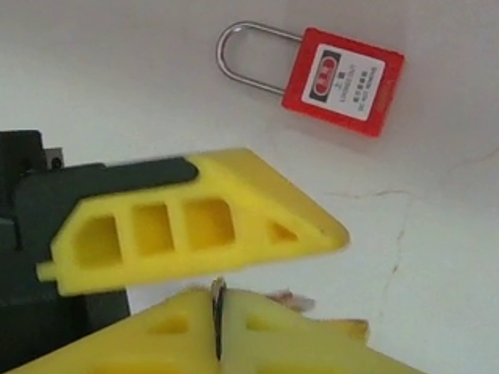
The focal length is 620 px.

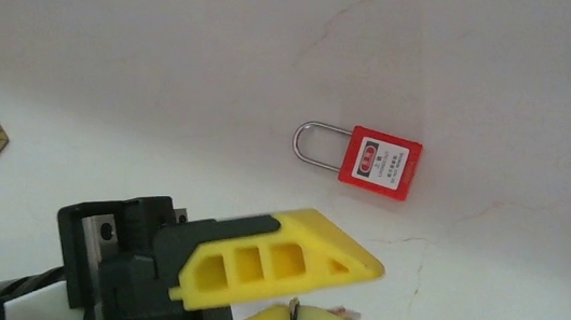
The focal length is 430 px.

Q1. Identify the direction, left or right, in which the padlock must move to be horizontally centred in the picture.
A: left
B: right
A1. A: left

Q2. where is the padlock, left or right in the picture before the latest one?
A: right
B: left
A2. A: right

